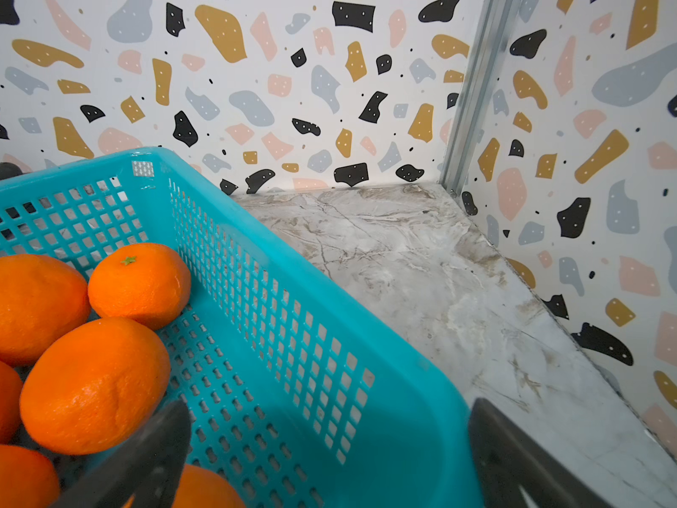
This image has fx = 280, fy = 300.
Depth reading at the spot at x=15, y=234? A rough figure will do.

0.21 m or so.

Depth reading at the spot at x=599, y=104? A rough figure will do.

0.27 m or so.

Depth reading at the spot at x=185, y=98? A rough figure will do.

0.37 m or so.

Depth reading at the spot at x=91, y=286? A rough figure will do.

0.20 m or so.

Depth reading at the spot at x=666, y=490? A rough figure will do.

0.18 m or so.

